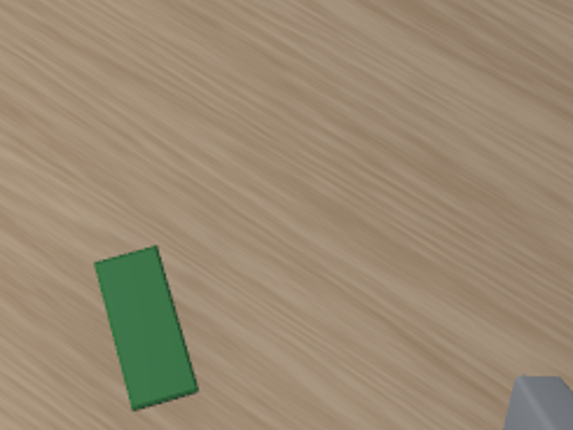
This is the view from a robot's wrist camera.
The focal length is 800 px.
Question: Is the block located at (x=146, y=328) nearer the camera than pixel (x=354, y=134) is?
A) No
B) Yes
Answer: B)

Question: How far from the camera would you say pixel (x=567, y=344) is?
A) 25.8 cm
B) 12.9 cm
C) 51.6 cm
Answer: A)

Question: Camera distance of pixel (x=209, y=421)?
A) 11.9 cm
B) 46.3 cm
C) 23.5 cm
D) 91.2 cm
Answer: C)

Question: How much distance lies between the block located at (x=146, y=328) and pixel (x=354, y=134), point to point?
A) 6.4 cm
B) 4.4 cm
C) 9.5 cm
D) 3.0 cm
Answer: C)

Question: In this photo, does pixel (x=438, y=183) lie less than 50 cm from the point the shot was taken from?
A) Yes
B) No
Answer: A)

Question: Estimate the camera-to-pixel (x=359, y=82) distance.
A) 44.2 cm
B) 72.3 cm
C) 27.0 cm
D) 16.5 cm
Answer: C)

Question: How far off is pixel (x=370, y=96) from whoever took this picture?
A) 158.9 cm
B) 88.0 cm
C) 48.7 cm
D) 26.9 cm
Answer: D)

